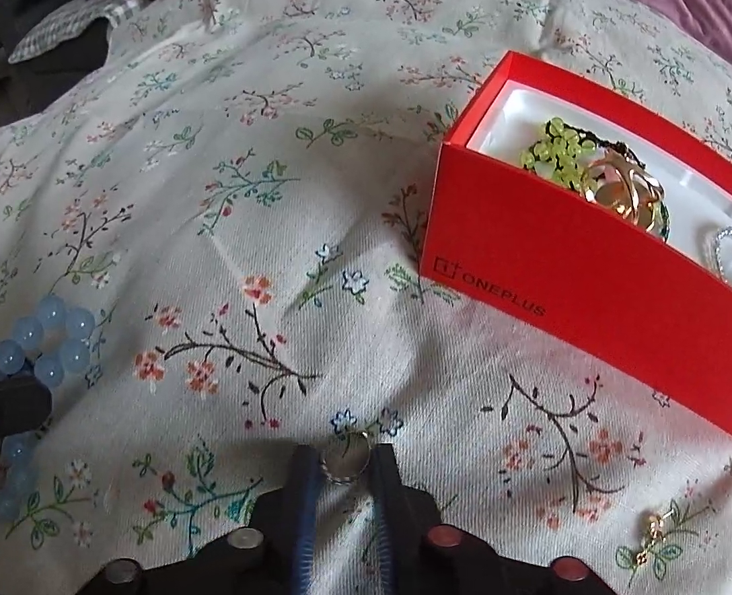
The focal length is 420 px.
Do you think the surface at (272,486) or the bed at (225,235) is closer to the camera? The surface at (272,486)
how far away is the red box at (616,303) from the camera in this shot 0.108 m
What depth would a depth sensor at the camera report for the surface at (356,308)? 0.134 m
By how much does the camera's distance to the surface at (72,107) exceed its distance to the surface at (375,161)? 0.108 m
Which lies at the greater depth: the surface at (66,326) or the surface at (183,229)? The surface at (183,229)
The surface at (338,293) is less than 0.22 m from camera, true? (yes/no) Yes
